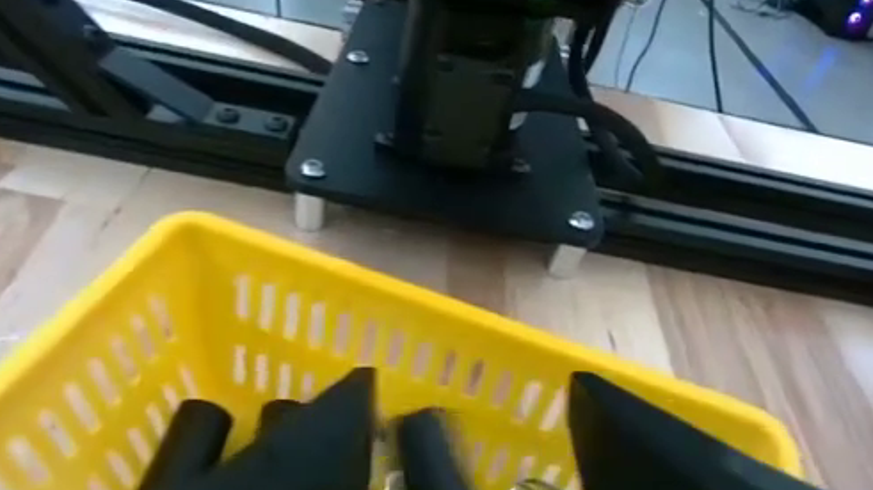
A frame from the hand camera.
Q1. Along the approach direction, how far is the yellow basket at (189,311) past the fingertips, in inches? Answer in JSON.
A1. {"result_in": 1.6}

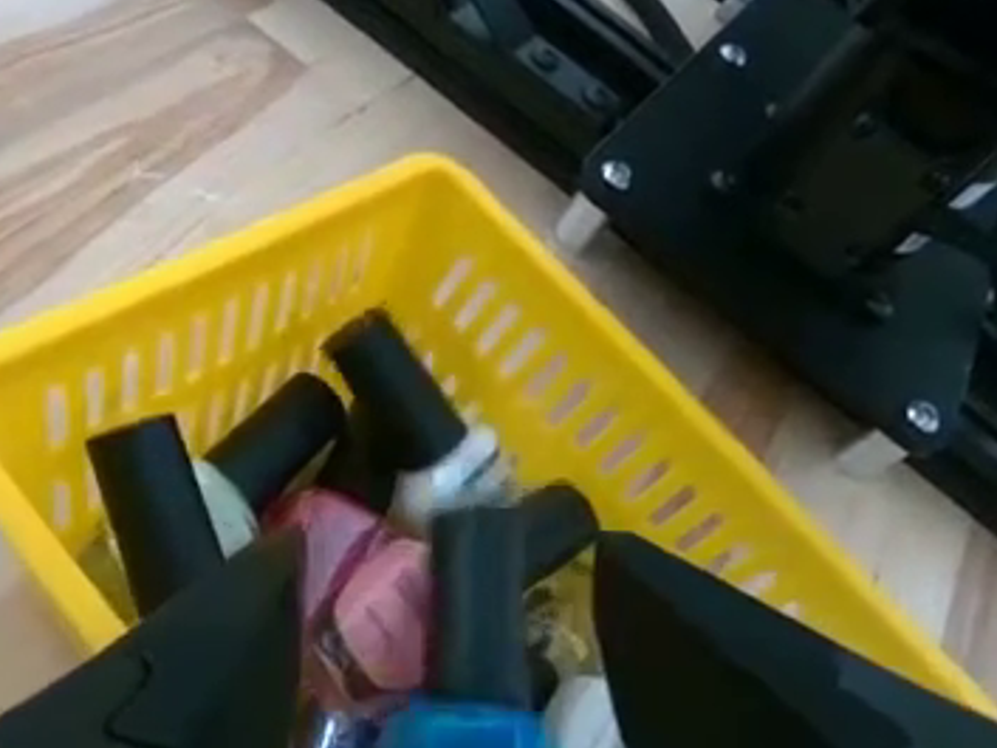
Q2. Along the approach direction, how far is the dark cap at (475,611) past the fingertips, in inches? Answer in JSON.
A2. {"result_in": 0.7}

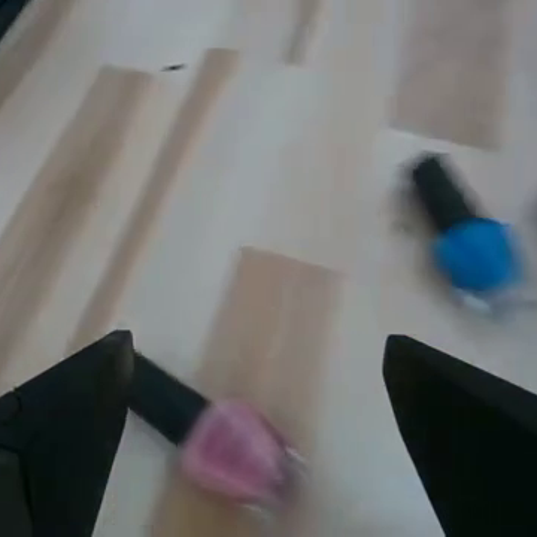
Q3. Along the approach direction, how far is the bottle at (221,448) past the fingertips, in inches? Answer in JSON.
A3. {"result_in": 0.7}

